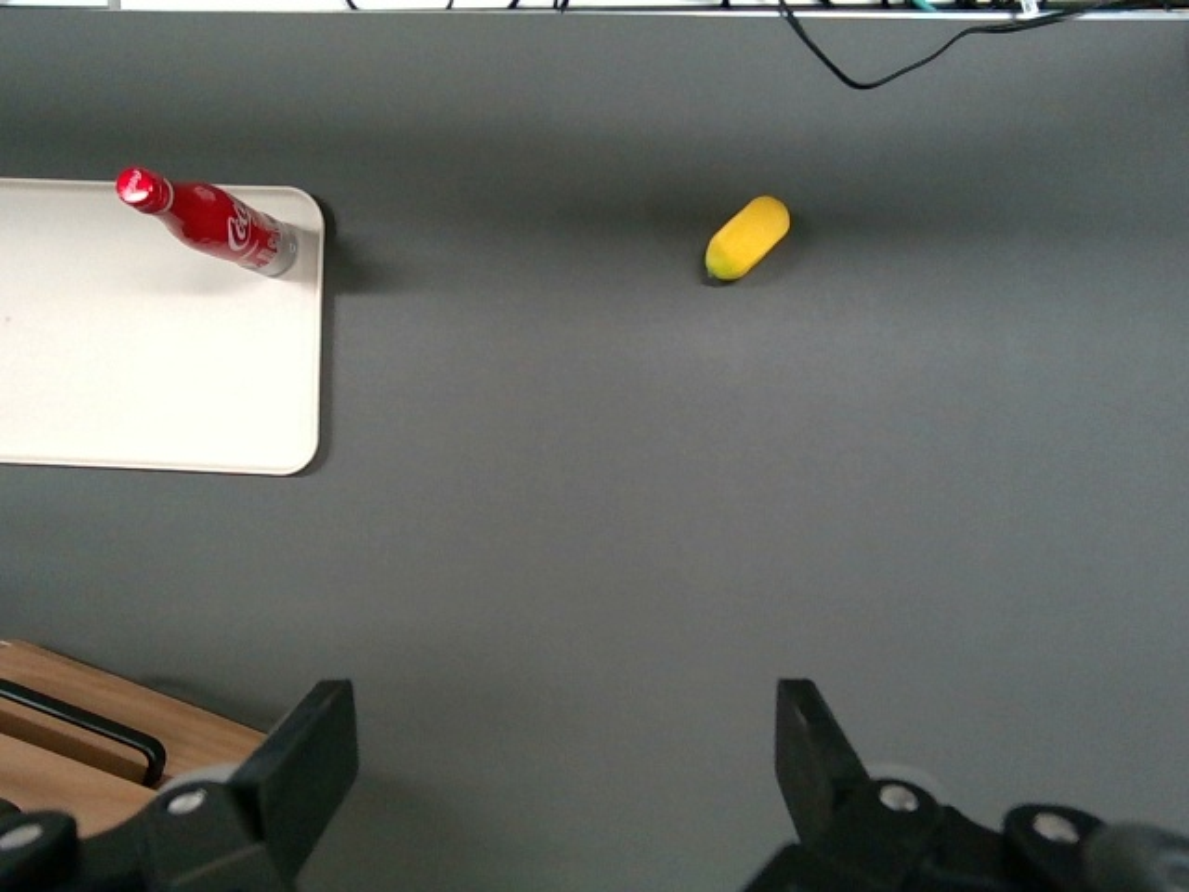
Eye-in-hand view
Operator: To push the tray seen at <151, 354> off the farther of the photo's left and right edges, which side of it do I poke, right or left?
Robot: Left
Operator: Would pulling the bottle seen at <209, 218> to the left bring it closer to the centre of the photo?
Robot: No
